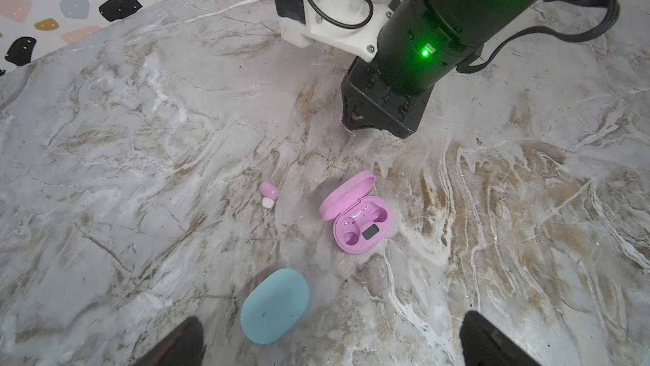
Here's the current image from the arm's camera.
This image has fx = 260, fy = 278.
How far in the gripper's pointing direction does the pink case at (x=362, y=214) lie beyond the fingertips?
about 14.6 cm
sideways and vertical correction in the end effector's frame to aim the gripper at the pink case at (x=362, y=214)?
3.3 cm right and 4.8 cm down
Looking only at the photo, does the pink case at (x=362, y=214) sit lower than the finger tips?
no
